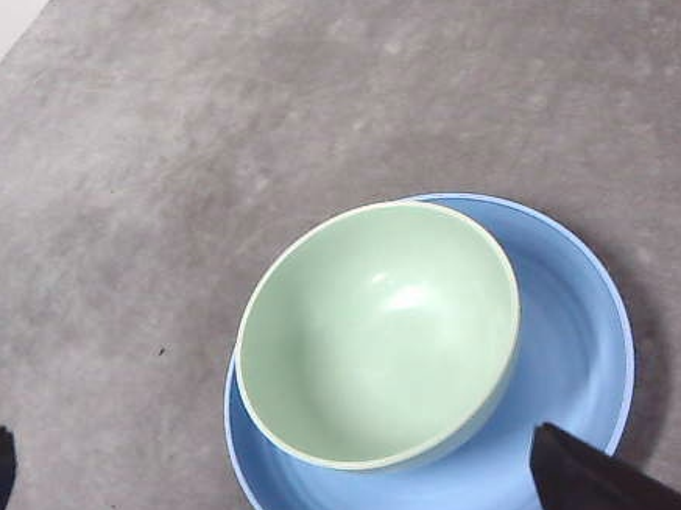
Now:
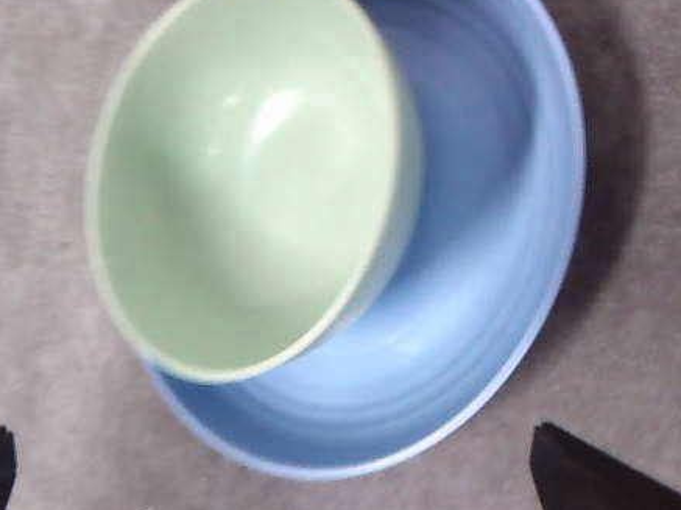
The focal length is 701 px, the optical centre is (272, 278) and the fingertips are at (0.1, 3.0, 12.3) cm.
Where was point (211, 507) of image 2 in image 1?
out of view
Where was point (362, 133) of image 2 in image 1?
[467, 335]
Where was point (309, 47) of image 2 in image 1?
[448, 265]
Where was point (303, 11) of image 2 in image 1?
[454, 240]
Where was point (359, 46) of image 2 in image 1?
[489, 275]
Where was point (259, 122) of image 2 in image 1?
[390, 301]
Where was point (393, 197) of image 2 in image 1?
[498, 380]
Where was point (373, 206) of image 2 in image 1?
[478, 384]
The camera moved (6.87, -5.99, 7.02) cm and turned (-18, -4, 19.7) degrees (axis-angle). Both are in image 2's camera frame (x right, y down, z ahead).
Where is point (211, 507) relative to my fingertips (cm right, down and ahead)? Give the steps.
Match in image 1: out of view, so can't triangulate
Estimated depth ≈ 30.4 cm
Right of the camera = (x − centre x) × depth ÷ focal length = (211 − 272) × 30.4 ÷ 701 = -2.6 cm
Down from the camera = (y − centre y) × depth ÷ focal length = (507 − 278) × 30.4 ÷ 701 = 9.9 cm
From the fingertips = (right, down, depth) − fingertips = (-2.6, 9.9, 30.4) − (0.1, 3.0, 12.3) = (-2.7, 6.9, 18.1) cm
Would closing now pinch that exact spot? no
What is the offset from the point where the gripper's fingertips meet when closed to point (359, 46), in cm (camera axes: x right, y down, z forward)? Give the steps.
Match in image 1: (489, 275)
Lens distortion: small
Corrected for the turn = (489, 275) rotated by (18, 4, -19.7) degrees = (506, -43)
Shift in x = 506 − 359 = 147 px
Pixels from centre = 506 − 272 = 234 px
Depth = (focal length × move right − pixels from centre × move ahead) ÷ shift = (701 × 6.87 − 234 × 7.02) ÷ 147 = (4815.87 − 1642.68) ÷ 147 = 3173.19 ÷ 147 = 21.6 cm
Right of the camera = (x − centre x) × depth ÷ focal length = (359 − 272) × 21.6 ÷ 701 = 2.7 cm
Down from the camera = (y − centre y) × depth ÷ focal length = (46 − 278) × 21.6 ÷ 701 = -7.1 cm
From the fingertips = (right, down, depth) − fingertips = (2.7, -7.1, 21.6) − (0.1, 3.0, 12.3) = (2.6, -10.1, 9.3) cm
Would closing now pinch that exact spot? no
